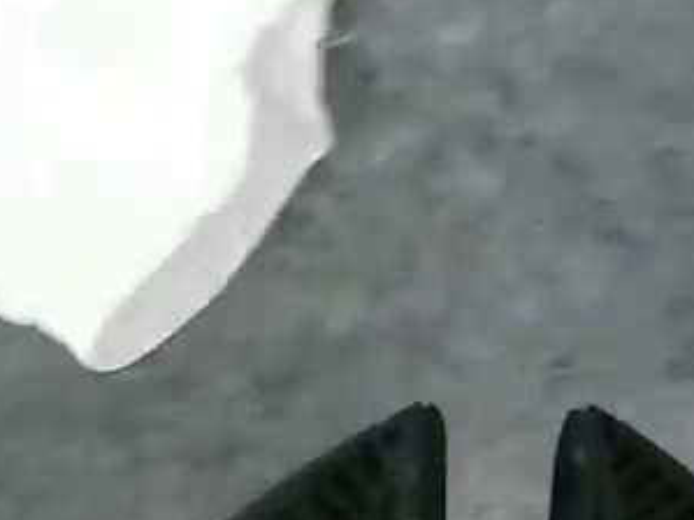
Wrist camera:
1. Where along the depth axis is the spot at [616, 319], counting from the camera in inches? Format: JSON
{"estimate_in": 8.2}
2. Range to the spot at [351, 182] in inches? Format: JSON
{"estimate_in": 7.9}
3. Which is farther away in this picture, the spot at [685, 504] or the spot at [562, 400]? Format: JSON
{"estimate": "spot at [562, 400]"}
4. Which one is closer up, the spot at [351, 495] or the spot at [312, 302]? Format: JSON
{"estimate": "spot at [351, 495]"}
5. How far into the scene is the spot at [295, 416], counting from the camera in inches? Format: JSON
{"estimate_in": 8.7}
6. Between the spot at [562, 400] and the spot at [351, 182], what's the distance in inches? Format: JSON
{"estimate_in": 2.5}
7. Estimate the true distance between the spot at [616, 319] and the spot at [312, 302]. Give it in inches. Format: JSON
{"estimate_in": 2.4}
